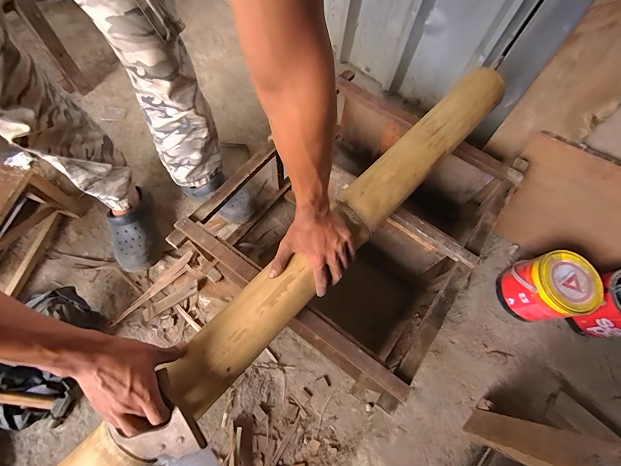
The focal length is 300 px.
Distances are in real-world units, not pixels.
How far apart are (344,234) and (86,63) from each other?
1.315m

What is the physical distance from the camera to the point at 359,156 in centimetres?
102.2

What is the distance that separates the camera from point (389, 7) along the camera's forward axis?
0.950 metres

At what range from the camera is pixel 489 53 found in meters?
0.868

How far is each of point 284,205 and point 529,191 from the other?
0.720 meters

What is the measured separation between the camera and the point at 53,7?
1.234 m

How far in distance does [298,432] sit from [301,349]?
0.614ft

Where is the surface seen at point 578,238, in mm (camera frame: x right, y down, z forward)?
(758, 17, 850)

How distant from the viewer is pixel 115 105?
106.7cm

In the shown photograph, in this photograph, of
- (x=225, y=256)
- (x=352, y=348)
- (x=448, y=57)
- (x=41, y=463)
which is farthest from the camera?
(x=448, y=57)

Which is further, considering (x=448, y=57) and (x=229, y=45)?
(x=229, y=45)

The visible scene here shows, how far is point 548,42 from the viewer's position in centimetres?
72.7

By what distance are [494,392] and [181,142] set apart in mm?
968

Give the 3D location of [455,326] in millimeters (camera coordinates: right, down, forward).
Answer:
(393, 255, 816)

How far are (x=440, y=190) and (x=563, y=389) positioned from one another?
0.609 metres

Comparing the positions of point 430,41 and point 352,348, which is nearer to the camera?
point 352,348

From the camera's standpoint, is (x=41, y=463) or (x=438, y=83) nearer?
(x=41, y=463)

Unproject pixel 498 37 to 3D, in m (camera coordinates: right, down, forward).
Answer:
(0.515, -0.535, 0.824)

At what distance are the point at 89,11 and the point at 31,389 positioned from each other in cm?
78.2

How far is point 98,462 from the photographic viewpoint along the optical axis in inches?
15.96

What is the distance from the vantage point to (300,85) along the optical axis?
0.255 metres

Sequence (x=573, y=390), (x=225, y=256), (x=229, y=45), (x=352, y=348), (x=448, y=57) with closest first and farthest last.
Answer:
1. (x=352, y=348)
2. (x=225, y=256)
3. (x=573, y=390)
4. (x=448, y=57)
5. (x=229, y=45)

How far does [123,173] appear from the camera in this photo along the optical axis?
2.505 feet
